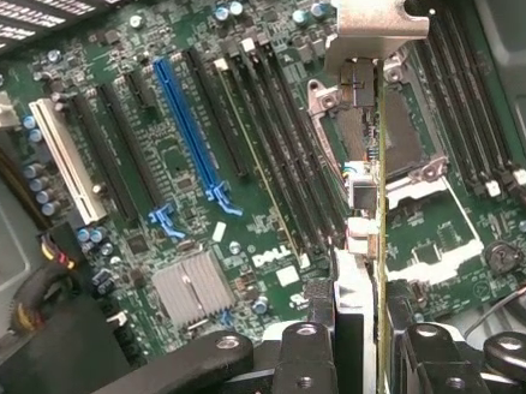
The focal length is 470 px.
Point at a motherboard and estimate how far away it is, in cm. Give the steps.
Pixel: (190, 108)
Opposite edges: (79, 242), (489, 56)
Span in the image = √((489 - 79)² + (242 - 56)²) = 450 px
Real span ≈ 30.3 cm
Depth = focal length × real span / span in the image = 470 × 30.3 / 450 = 31.6 cm
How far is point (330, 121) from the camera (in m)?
0.319
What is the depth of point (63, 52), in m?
0.308
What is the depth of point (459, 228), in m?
0.333
